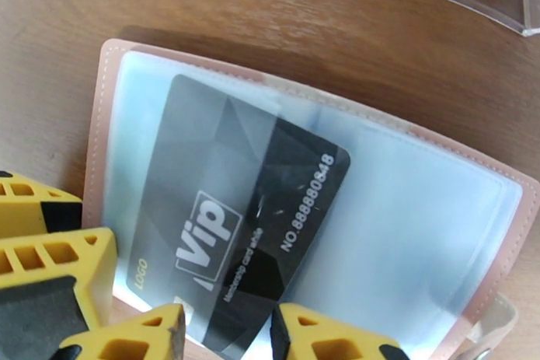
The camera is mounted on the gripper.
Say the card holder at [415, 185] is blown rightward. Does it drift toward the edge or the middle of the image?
the edge
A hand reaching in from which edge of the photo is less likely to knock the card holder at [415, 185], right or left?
left
